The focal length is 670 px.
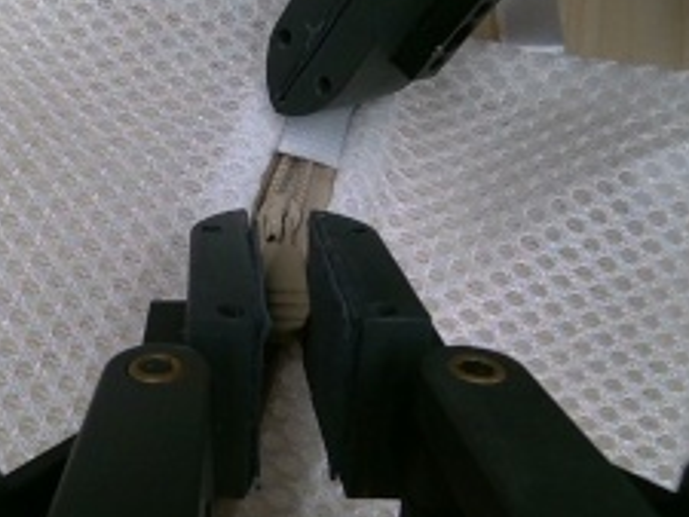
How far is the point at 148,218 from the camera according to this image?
11.1 cm

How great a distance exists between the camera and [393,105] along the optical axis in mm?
129

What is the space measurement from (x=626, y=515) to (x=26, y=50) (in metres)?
0.117

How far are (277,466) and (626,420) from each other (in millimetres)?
60

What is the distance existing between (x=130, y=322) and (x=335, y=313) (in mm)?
48

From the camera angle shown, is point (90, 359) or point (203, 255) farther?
point (90, 359)

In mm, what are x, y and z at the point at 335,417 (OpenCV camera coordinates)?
(-1, 17, 73)

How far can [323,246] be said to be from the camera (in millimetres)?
84

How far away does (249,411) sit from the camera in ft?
0.207

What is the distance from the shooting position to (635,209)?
131 millimetres

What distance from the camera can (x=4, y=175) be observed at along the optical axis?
0.350ft

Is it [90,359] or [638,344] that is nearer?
[90,359]

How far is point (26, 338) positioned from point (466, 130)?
0.088m

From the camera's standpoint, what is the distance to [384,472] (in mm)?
70

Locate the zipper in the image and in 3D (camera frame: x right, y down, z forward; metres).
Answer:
(289,230), at (-0.009, -0.004, 0.106)

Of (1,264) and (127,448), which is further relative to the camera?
(1,264)

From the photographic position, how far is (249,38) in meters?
0.126

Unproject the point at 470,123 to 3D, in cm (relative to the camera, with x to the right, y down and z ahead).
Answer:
(2.3, -2.5, 13.1)
